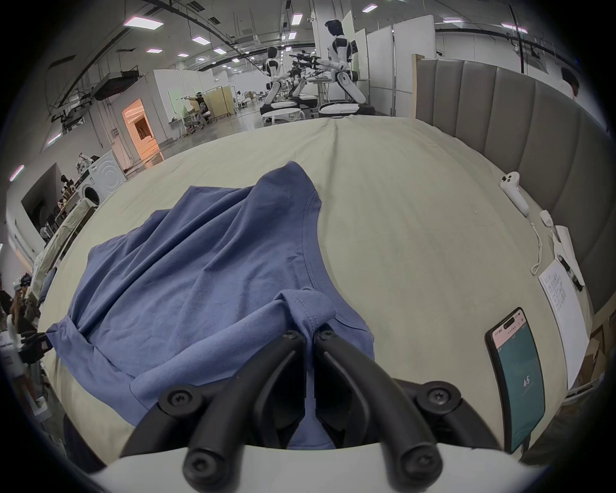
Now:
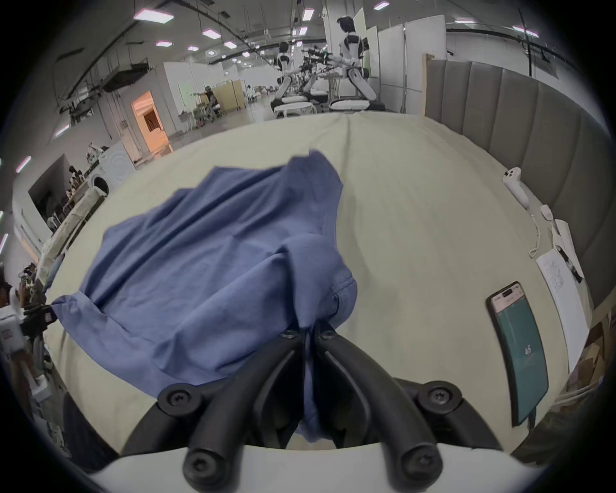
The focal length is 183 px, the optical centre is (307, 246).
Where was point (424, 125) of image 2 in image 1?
[415, 129]
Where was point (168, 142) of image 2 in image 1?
[159, 150]
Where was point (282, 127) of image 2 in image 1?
[268, 136]
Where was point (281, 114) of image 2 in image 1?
[269, 120]
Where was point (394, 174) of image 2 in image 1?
[385, 186]
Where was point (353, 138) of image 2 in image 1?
[341, 146]
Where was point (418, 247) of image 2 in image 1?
[411, 275]
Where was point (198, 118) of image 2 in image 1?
[188, 125]
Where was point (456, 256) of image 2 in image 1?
[454, 282]
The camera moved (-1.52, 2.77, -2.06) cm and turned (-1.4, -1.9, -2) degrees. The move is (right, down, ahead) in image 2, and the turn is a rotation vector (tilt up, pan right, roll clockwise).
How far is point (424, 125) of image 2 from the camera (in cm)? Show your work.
Same point in image 1: (415, 129)
Lens distortion: too large to triangulate
Depth by eye ≈ 53.0 cm
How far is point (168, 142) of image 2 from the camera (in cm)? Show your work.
Same point in image 1: (159, 150)
Lens distortion: too large to triangulate
Depth by eye ≈ 456.2 cm
